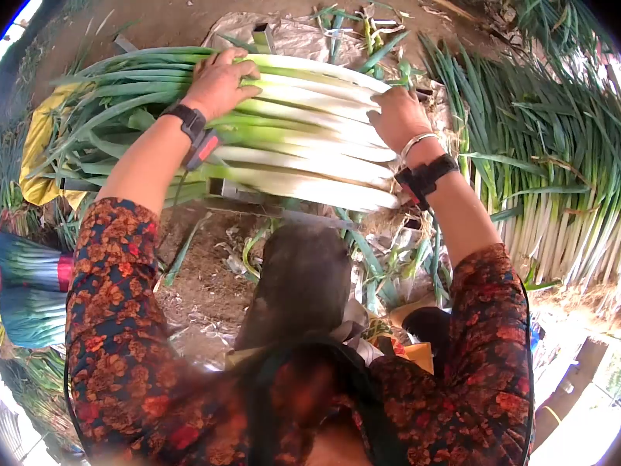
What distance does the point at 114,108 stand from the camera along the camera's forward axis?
0.252 metres

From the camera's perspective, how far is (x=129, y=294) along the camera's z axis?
15.3 centimetres

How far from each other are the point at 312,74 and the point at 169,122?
27.5 centimetres

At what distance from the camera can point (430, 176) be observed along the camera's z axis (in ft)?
0.865

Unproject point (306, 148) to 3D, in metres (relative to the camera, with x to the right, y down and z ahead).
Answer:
(-0.006, -0.139, 0.379)

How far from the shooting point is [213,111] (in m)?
0.270

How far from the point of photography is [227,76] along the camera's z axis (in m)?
0.267

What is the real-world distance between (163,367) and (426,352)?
0.543 m

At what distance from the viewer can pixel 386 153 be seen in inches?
15.67

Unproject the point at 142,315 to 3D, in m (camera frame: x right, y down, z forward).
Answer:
(-0.139, 0.068, 0.154)

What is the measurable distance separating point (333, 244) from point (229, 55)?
1.063 ft

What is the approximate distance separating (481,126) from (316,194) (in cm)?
72.4

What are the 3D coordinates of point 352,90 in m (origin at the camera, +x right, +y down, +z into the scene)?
(0.076, -0.255, 0.368)

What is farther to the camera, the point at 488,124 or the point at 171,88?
the point at 488,124

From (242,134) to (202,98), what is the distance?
10.7 cm

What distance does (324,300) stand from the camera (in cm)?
28.5

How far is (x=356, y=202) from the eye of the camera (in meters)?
0.417

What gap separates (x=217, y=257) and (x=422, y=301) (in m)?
0.709

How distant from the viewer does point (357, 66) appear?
67.6 centimetres
